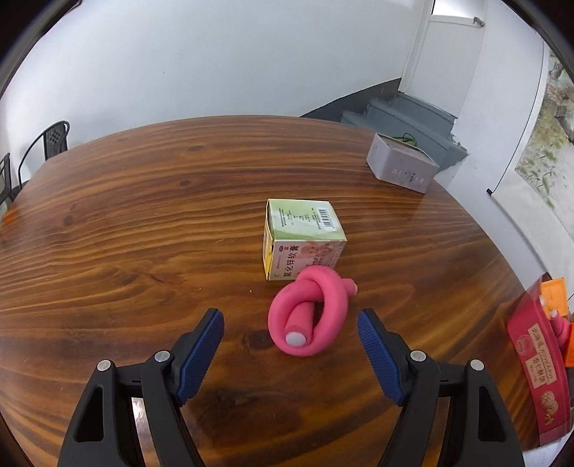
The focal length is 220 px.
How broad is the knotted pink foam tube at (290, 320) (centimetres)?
4.4 centimetres wide.
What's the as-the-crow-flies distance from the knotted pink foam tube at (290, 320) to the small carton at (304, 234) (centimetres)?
The distance is about 5.4 centimetres.
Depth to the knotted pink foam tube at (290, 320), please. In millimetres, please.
Its depth is about 126 millimetres.
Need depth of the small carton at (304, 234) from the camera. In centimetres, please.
The small carton at (304, 234) sits about 14.2 centimetres away.
